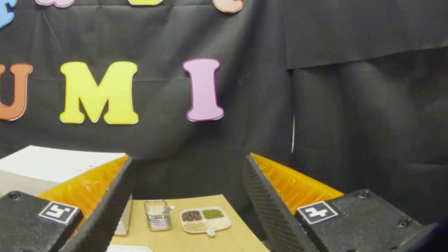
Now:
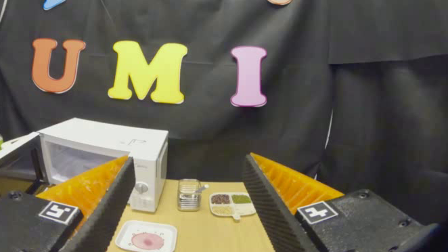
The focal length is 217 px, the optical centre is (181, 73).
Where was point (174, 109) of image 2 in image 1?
[129, 130]
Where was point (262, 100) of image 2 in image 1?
[219, 113]
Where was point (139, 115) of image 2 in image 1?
[94, 139]
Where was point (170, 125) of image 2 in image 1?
[127, 146]
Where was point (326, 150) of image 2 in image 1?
[293, 155]
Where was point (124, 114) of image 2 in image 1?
[78, 138]
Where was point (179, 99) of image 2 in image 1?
[134, 119]
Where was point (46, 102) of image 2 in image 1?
[1, 130]
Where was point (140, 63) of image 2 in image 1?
[89, 84]
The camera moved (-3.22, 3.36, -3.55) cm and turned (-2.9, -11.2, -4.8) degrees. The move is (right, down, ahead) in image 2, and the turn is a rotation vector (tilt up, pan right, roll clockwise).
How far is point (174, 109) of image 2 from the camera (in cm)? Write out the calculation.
Match in image 1: (129, 130)
Lens distortion: too large to triangulate
Estimated depth ≈ 95.2 cm
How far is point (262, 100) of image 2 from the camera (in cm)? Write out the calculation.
Match in image 1: (219, 113)
Lens distortion: too large to triangulate
Estimated depth ≈ 93.7 cm
